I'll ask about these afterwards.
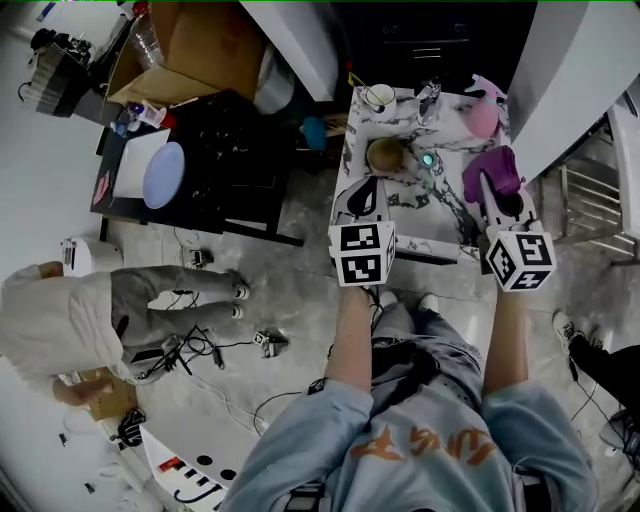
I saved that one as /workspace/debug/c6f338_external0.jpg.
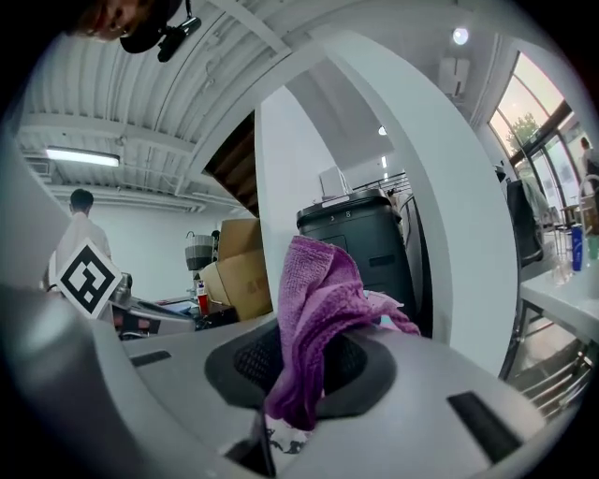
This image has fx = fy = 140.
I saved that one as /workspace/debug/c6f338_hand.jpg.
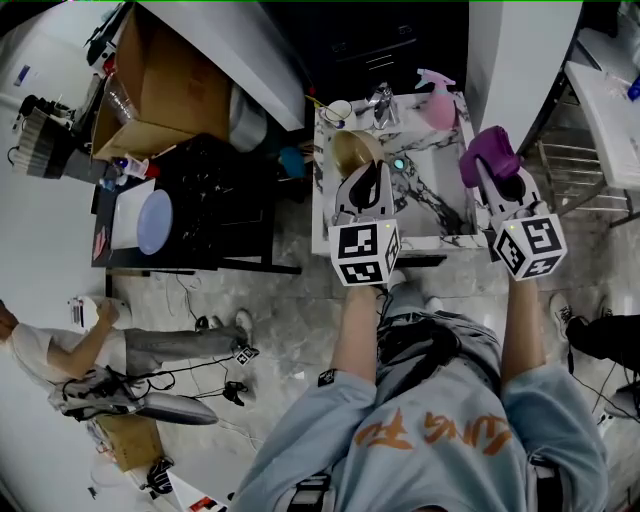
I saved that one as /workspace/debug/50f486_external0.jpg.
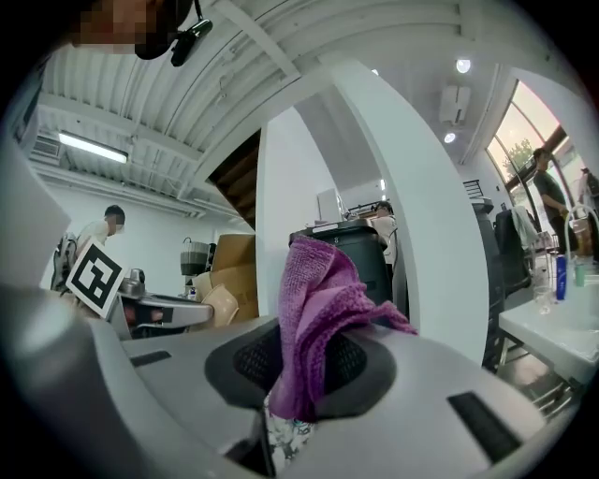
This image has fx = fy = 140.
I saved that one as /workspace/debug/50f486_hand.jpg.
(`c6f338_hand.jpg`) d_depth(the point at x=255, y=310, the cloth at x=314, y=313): 78.6cm
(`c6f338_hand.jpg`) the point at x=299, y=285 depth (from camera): 8.6cm
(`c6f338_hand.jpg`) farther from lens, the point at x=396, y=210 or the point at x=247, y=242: The point at x=247, y=242
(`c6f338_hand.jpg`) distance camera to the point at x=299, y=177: 131.8cm
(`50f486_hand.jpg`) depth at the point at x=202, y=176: 178.9cm
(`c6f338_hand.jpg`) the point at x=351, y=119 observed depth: 265.1cm
